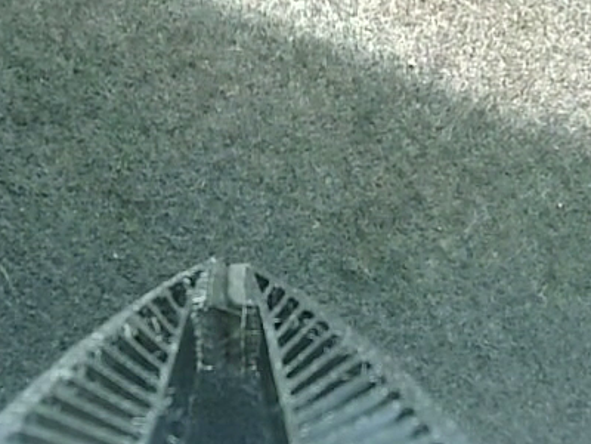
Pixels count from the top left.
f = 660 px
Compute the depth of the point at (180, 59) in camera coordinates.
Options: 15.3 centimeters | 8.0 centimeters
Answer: 15.3 centimeters
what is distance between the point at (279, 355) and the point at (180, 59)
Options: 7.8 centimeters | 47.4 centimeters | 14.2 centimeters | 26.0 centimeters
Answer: 7.8 centimeters
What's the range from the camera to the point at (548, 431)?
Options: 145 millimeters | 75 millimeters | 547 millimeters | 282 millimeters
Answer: 145 millimeters
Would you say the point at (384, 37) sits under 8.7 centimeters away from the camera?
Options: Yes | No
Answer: No
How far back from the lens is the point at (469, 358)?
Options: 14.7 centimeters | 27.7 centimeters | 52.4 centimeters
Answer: 14.7 centimeters
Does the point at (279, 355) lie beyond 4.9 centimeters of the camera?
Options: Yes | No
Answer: Yes
